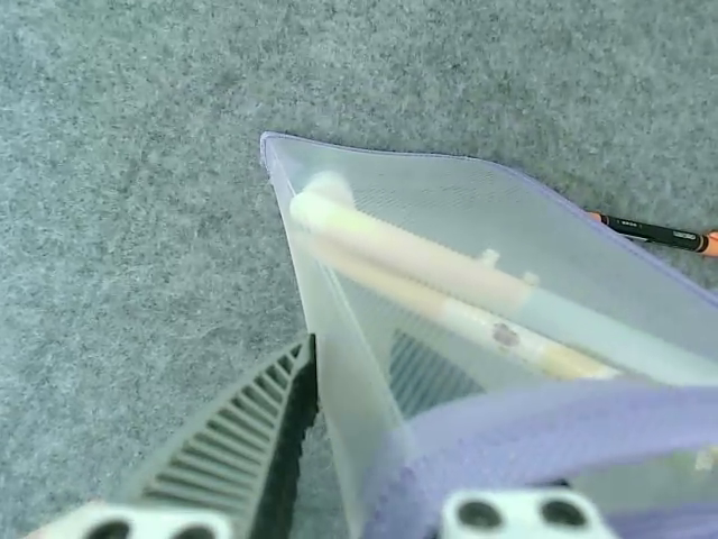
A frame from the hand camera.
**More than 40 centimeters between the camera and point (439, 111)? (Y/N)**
N

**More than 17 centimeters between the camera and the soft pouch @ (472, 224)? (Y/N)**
Y

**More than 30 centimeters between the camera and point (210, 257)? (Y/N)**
N

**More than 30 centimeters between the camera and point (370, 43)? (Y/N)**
N

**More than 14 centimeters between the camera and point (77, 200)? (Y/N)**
Y

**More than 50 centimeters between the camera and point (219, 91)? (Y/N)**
N

